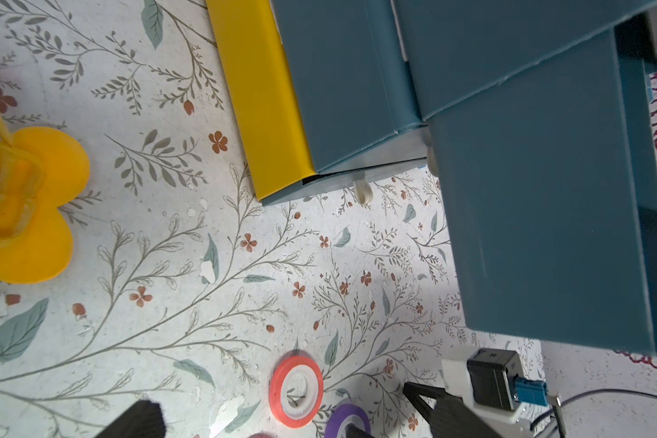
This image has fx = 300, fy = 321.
my fingertips and the yellow plush toy at <20, 201>: how far apart?
Answer: 17.5 cm
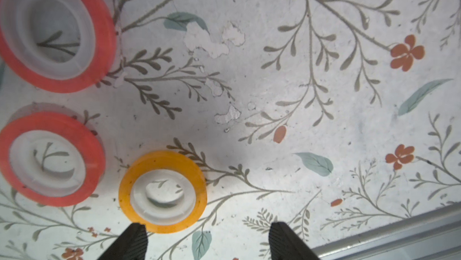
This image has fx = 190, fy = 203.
my fingertips and the aluminium rail at <394, 235>: how far apart?
Answer: 16.1 cm
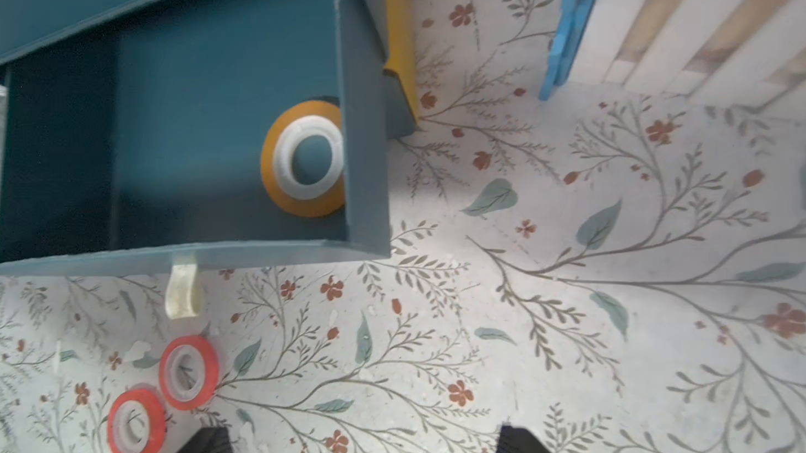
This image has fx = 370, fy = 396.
my fingertips and the teal drawer at <180, 254>: how far apart?
Answer: 9.5 cm
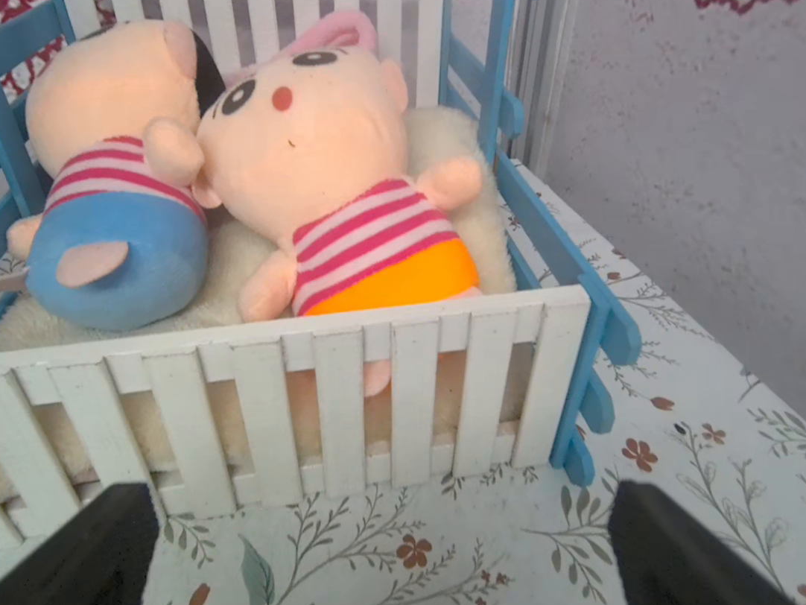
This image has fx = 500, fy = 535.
my fingertips and the white-and-blue slatted toy crib at <214, 358>: how far apart?
Answer: 11.4 cm
